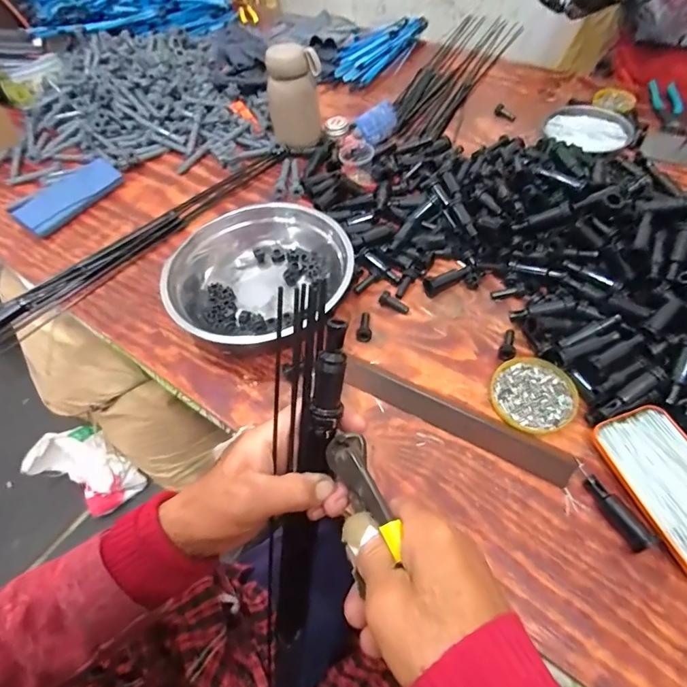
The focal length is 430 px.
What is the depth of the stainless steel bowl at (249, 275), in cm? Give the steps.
Endpoints: (160, 274), (353, 274)
Physical span ≈ 24.0 cm
Span in the image = 353 − 160 = 193 px
Distance from the camera = focal length × physical span ÷ span in the image = 430 × 24.0 ÷ 193 = 53.5 cm
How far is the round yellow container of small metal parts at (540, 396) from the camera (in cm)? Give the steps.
Endpoints: (489, 396), (579, 396)
Physical span ≈ 9.4 cm
Span in the image = 579 − 489 = 90 px
Distance from the camera = focal length × physical span ÷ span in the image = 430 × 9.4 ÷ 90 = 44.9 cm
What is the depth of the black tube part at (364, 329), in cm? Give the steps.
Endpoints: (364, 312), (364, 342)
Physical span ≈ 3.6 cm
Span in the image = 342 − 312 = 30 px
Distance from the camera = focal length × physical span ÷ span in the image = 430 × 3.6 ÷ 30 = 51.6 cm
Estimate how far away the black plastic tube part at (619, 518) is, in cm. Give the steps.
Endpoints: (583, 478), (648, 548)
Physical span ≈ 8.1 cm
Span in the image = √((648 − 583)² + (548 − 478)²) = 96 px
Distance from the camera = focal length × physical span ÷ span in the image = 430 × 8.1 ÷ 96 = 36.3 cm
